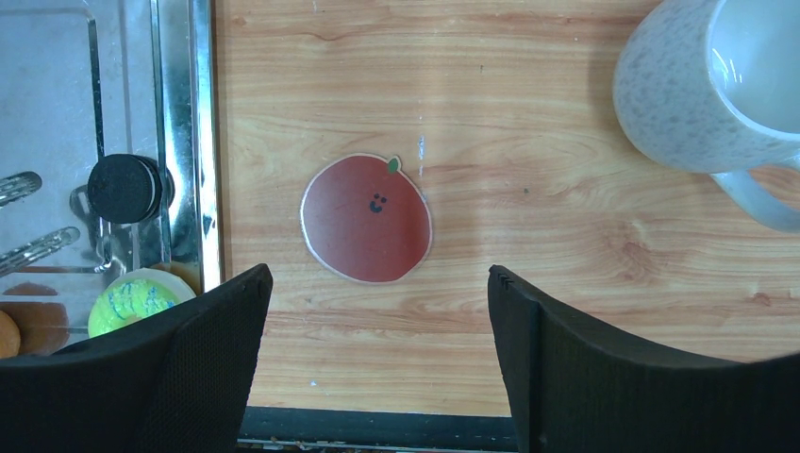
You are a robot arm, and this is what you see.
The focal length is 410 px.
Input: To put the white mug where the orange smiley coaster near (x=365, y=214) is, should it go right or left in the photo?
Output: left
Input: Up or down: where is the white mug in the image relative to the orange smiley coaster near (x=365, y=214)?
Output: up
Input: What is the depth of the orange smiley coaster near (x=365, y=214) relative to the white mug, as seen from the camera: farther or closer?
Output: farther
